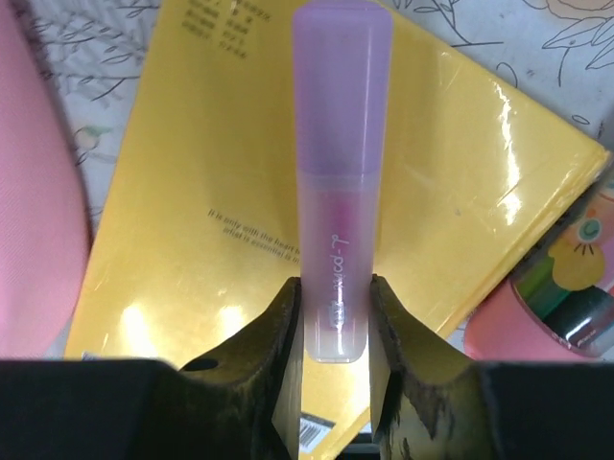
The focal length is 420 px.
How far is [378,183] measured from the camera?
118 mm

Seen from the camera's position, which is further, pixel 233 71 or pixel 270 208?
pixel 270 208

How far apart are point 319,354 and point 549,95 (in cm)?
12.1

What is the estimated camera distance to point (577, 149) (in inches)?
5.19

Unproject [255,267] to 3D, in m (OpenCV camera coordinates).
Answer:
(-0.020, 0.015, 0.166)

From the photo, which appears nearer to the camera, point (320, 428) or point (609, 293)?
point (609, 293)

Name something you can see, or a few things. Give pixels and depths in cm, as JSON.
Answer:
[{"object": "translucent purple-pink highlighter", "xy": [339, 173], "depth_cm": 11.3}, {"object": "yellow book", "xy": [216, 220], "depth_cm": 15.6}]

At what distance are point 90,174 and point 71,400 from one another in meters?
0.15

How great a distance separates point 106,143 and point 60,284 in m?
0.06

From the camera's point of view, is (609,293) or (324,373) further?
(324,373)

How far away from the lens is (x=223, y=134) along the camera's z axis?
0.14 m

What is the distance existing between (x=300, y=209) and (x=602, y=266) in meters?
0.10

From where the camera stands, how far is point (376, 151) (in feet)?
0.36

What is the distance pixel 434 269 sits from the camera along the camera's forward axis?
0.16m

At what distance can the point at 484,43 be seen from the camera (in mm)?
131

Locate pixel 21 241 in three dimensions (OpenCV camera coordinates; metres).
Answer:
(-0.095, 0.004, 0.145)

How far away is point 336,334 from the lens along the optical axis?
14.2 centimetres

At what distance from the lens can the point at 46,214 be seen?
150 millimetres
